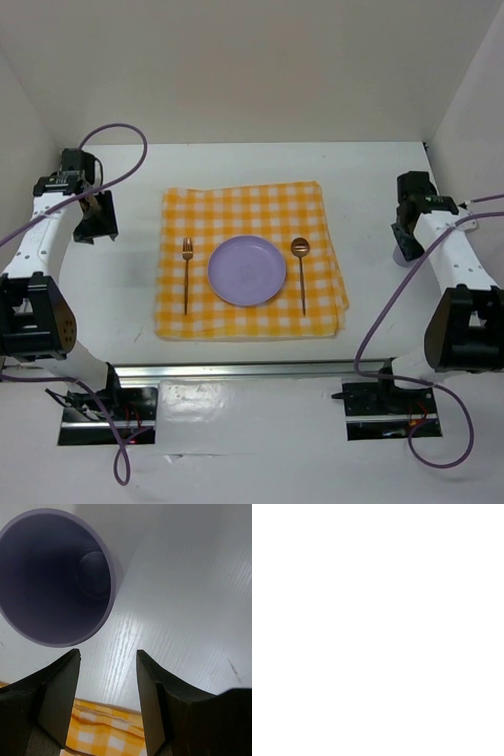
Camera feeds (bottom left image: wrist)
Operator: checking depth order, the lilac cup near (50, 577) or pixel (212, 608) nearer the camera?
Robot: The nearer one is the lilac cup near (50, 577).
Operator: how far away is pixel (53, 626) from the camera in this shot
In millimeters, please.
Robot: Its depth is about 165 millimeters.
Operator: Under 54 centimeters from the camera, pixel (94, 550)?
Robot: yes
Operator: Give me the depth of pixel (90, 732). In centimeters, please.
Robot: Somewhere near 30.8 centimeters.
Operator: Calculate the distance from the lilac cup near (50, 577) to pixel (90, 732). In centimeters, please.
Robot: Best guess: 23.3 centimeters.
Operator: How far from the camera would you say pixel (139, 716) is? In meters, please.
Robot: Pixel (139, 716) sits about 0.296 meters away.
